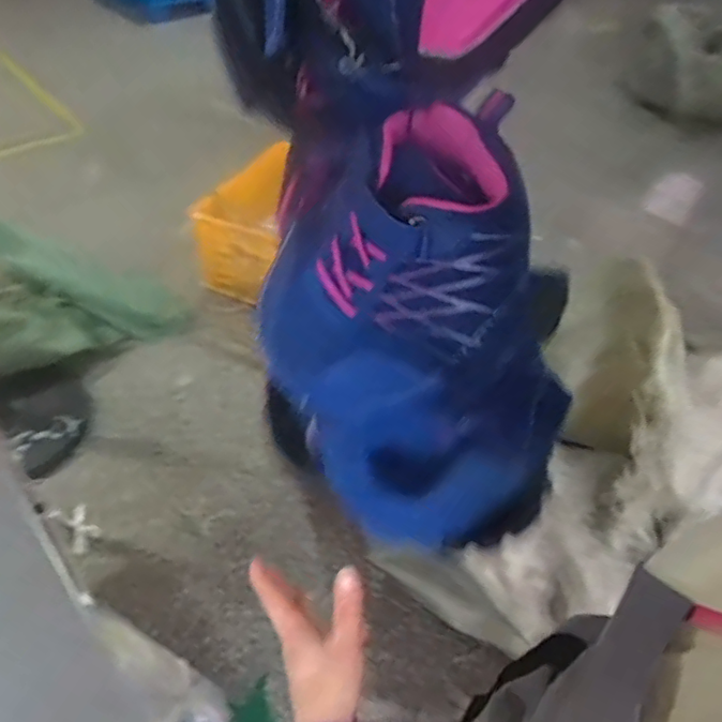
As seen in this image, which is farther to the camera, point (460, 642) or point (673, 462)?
point (460, 642)

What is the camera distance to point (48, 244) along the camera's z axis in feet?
6.283

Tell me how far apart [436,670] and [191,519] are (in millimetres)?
705

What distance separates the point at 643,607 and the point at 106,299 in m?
2.030

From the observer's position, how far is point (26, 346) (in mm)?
1879

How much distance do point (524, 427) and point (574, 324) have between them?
2.261ft

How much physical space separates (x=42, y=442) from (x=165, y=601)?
1.908 ft

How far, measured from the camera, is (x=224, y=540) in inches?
62.10

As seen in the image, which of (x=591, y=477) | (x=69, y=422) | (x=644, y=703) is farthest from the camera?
(x=69, y=422)

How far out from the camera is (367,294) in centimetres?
35.5

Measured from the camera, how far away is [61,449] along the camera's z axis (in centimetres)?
172.1

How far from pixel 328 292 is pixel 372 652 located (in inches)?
46.42

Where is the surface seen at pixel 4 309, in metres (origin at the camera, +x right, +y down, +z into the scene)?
(-1.031, -0.150, 1.820)

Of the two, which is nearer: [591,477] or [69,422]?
[591,477]

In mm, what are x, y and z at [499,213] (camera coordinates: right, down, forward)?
(71, -75, 321)

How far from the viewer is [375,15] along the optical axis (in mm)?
329

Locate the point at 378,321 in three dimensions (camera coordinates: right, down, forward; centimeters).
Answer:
(1.0, -2.2, 35.4)

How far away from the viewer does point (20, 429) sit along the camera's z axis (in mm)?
1761

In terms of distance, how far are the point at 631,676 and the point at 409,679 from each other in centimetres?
118.7

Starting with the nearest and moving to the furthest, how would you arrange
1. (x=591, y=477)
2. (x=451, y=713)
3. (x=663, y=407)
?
(x=663, y=407) → (x=591, y=477) → (x=451, y=713)

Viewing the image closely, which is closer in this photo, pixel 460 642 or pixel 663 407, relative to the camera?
pixel 663 407

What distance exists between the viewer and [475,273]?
1.061 ft

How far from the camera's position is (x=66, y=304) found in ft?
6.535
